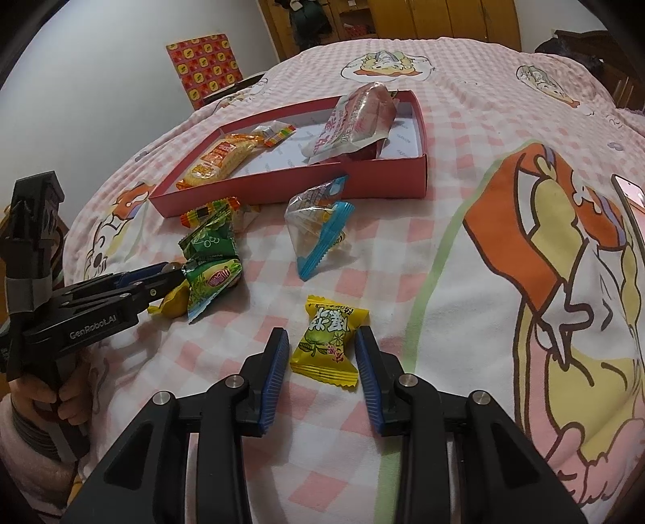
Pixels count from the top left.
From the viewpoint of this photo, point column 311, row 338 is 10.8 centimeters away.
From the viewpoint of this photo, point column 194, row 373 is 11.7 centimeters away.
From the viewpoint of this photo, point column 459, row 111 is 21.6 centimeters away.
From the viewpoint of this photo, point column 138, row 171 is 42.7 centimeters away.
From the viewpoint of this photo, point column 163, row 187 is 23.8 centimeters away.
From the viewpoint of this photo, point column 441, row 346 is 9.7 centimeters away.
